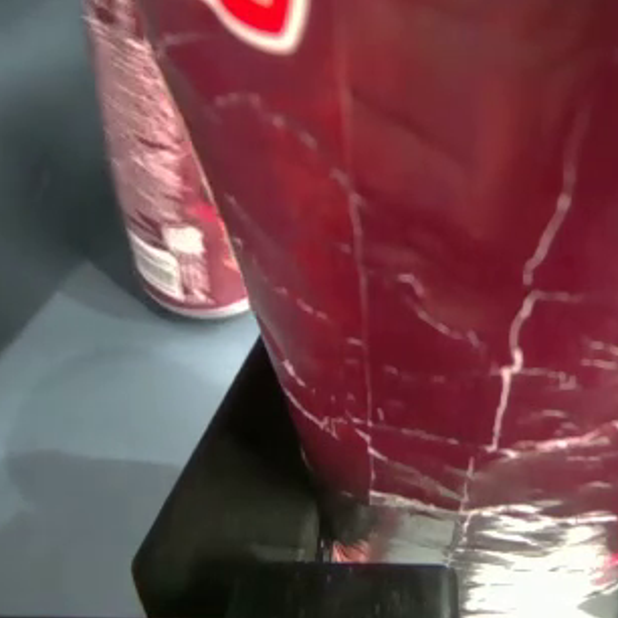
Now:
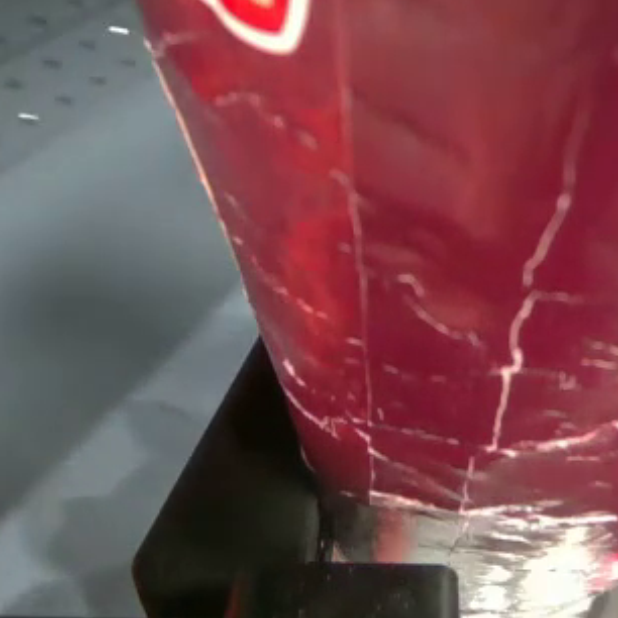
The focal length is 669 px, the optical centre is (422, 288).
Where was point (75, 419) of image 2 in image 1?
out of view
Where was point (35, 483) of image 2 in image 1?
out of view
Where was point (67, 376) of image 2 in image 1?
out of view
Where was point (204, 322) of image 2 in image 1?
[14, 337]
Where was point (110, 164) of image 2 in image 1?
out of view
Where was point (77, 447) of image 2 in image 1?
out of view
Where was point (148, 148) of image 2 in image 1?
out of view
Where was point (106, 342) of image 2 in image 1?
out of view
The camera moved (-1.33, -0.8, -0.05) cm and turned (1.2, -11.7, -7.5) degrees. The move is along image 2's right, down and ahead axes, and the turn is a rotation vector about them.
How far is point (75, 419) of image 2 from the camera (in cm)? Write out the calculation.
Match in image 1: out of view, so can't triangulate
Depth ≈ 27.9 cm
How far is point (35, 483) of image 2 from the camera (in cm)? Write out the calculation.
Match in image 1: out of view, so can't triangulate
Depth ≈ 25.9 cm
